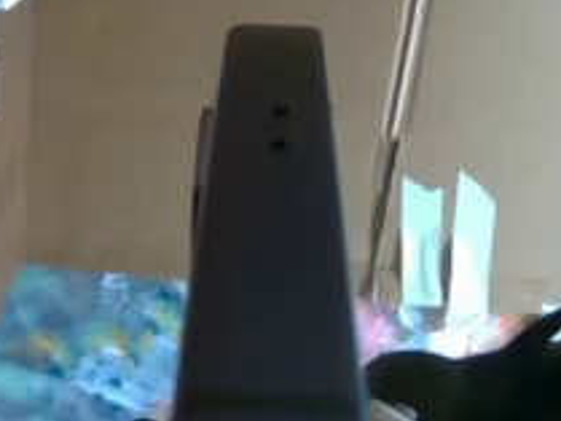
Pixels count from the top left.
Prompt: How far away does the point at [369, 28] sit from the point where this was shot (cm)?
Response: 99.9 cm.

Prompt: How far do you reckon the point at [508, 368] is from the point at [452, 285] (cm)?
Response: 88.3 cm.

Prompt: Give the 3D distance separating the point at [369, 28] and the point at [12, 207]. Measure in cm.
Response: 45.5 cm.

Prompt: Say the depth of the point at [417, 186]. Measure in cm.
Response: 108.2 cm.

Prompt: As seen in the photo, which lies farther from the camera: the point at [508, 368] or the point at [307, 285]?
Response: The point at [508, 368].

